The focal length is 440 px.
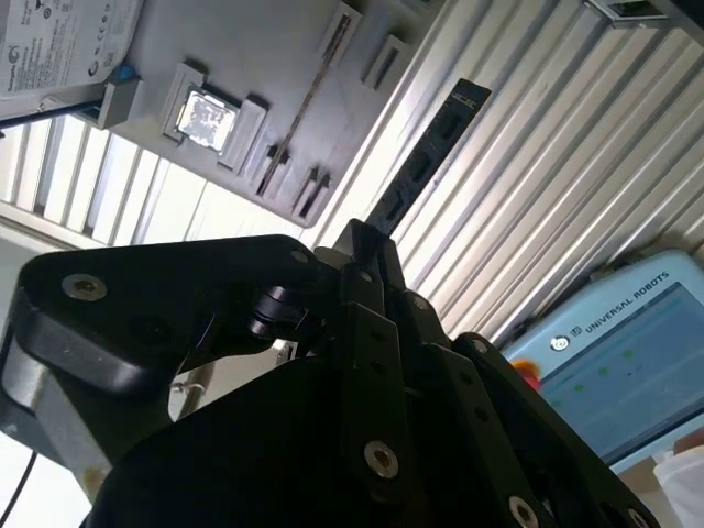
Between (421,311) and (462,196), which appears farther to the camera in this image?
(462,196)

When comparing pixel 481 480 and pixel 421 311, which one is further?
pixel 421 311

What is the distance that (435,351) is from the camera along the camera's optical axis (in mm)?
97

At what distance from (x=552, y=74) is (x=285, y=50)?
19.2 centimetres

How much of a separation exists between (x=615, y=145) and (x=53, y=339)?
1.266 ft

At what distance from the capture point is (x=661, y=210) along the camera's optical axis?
36.4cm

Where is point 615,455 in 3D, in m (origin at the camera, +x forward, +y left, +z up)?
(0.468, -0.287, -0.209)

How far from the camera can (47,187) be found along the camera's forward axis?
34.8 centimetres

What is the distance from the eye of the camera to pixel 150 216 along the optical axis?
1.184 ft

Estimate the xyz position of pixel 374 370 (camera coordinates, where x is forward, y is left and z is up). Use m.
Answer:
(0.082, -0.004, -0.020)

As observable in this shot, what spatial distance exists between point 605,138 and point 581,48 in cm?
7.1

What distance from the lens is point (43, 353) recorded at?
0.218 ft

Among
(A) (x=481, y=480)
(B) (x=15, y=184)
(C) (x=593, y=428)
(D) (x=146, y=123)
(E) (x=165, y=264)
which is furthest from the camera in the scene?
(C) (x=593, y=428)

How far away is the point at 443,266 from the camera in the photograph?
0.389 m

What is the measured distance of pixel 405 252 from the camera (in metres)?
0.382

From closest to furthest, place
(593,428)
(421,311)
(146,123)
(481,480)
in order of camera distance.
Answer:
1. (481,480)
2. (421,311)
3. (146,123)
4. (593,428)

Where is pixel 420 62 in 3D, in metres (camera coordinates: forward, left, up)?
(0.308, -0.049, 0.143)

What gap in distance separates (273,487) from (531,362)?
39.0 centimetres

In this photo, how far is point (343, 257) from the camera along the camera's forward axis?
13.1cm

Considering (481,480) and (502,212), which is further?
(502,212)

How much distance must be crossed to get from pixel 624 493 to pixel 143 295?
97mm

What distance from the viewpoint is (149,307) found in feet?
0.247
